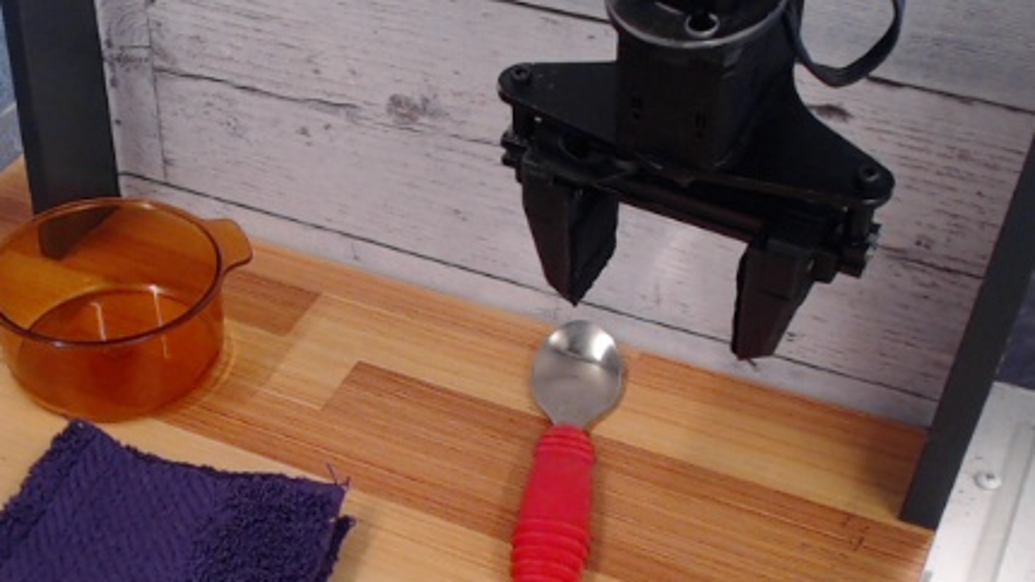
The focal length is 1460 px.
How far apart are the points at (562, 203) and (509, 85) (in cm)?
3.4
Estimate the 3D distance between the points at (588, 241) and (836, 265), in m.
0.073
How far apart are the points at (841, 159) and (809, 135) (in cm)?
1.1
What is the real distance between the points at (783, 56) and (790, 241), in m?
0.046
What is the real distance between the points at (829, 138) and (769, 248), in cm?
2.9
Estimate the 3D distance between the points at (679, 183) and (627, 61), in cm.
4.8
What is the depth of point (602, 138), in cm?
36.6
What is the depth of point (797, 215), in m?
0.359
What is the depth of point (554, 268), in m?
0.415
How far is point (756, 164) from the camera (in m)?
0.354
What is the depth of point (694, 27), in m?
0.318
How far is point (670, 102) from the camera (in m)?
0.343
